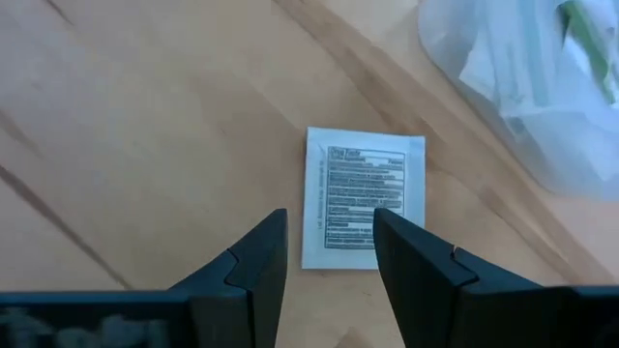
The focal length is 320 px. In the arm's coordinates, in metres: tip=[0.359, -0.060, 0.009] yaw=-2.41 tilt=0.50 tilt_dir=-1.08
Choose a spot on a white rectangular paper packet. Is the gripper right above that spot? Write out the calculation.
White rectangular paper packet: at (364, 165)
Spot straight below the gripper: (328, 223)
Gap right in the image ≈ 0.015 m
Gap up in the image ≈ 0.024 m
Image right, in the arm's axes = (cos(yaw), sin(yaw)) = (cos(-2.41), sin(-2.41)) = (-0.744, -0.668)
Image up, in the arm's axes = (-sin(yaw), cos(yaw)) = (0.668, -0.744)
Move = gap right · image right + gap up · image up = 0.015 · (-0.744, -0.668) + 0.024 · (0.668, -0.744) = (0.005, -0.028) m
Target = tip + move = (0.359, -0.060) + (0.005, -0.028) = (0.364, -0.088) m
Length of the move = √(0.005² + (-0.028)²) = 0.028 m
Lined up (within 0.02 m)? 0.028 ≥ 0.02, so no
